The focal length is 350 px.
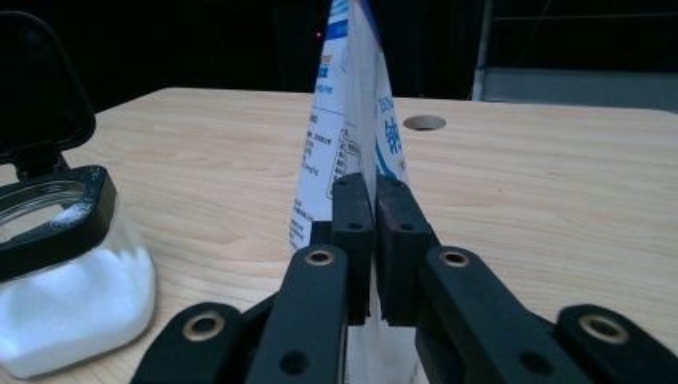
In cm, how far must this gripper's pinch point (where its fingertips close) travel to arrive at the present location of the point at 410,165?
22.4

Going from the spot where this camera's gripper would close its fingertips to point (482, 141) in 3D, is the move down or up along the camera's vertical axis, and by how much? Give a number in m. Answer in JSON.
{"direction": "up", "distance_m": 0.058}

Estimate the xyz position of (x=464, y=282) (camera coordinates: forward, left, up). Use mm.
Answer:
(64, -23, -17)

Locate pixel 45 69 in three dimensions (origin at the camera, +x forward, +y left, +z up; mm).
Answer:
(189, 160, 67)

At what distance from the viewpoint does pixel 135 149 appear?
435mm

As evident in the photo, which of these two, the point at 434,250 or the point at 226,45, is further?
the point at 226,45

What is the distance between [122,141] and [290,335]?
0.510 metres

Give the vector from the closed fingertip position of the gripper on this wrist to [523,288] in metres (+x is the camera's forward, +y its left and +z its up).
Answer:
(0.082, -0.095, -0.048)

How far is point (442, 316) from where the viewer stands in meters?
0.063

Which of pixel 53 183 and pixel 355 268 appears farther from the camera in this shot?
pixel 53 183

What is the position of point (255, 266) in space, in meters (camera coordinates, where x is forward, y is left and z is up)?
(0.233, 0.056, -0.050)

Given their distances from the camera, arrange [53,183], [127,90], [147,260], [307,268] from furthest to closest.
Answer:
[127,90]
[147,260]
[53,183]
[307,268]

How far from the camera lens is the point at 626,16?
1.226 m

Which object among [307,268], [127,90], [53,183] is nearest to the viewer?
[307,268]

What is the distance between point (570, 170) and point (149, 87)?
4.553ft

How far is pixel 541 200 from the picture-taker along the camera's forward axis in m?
0.260

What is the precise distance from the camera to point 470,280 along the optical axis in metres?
0.064

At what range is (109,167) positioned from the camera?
400mm

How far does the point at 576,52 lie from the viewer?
1.334m

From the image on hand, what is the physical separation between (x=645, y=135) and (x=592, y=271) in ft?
0.703

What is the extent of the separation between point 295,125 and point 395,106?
5.38 inches

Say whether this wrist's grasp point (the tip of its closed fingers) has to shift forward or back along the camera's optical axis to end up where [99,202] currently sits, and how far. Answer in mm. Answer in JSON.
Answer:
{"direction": "forward", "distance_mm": 54}

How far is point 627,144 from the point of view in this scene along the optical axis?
31.4 cm

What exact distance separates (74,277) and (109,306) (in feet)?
0.074

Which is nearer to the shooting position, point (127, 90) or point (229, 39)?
point (127, 90)

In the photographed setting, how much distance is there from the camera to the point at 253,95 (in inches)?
23.04
